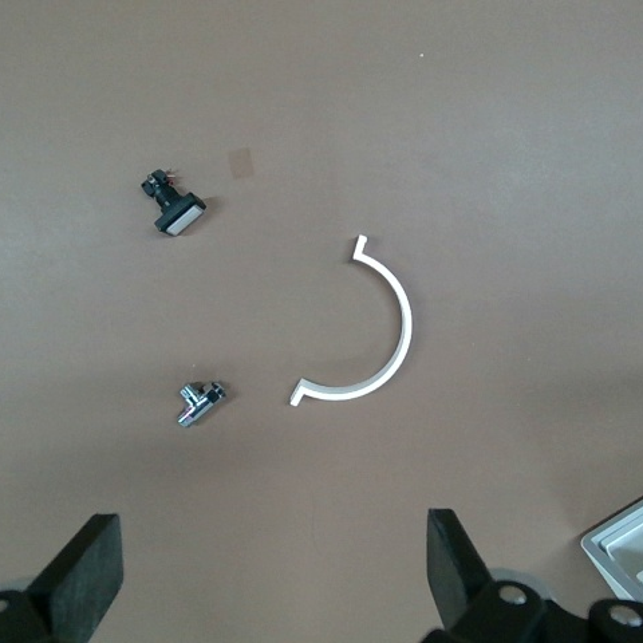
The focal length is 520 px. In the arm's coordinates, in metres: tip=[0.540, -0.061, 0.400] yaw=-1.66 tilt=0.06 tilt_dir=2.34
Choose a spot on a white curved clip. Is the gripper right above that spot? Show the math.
White curved clip: pixel (307, 387)
Where the gripper would land: (315, 334)
Gap right in the image ~ -0.009 m
Gap up in the image ~ -0.054 m
Image right, in the arm's axes = (cos(yaw), sin(yaw)) = (cos(-1.66), sin(-1.66)) = (-0.089, -0.996)
Image up, in the arm's axes = (-sin(yaw), cos(yaw)) = (0.996, -0.089)
Move = gap right * image right + gap up * image up = -0.009 * (-0.089, -0.996) + (-0.054) * (0.996, -0.089) = (-0.053, 0.014) m
Target = tip + move = (0.540, -0.061) + (-0.053, 0.014) = (0.487, -0.047) m
Distance to move = sqrt((-0.053)**2 + 0.014**2) = 0.055 m
Lined up (within 0.02 m)? 0.055 >= 0.02, so no
